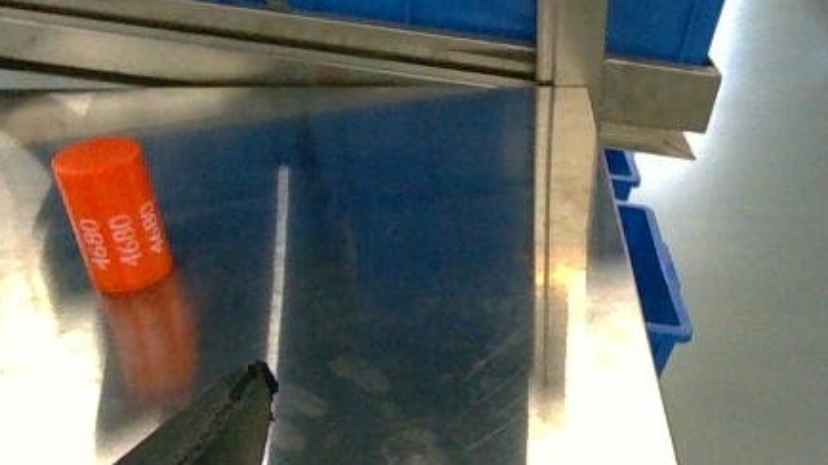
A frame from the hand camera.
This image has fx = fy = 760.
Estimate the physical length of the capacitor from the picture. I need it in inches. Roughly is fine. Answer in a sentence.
It comes to about 4 inches.

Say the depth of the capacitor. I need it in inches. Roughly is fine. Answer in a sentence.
That's 17 inches.

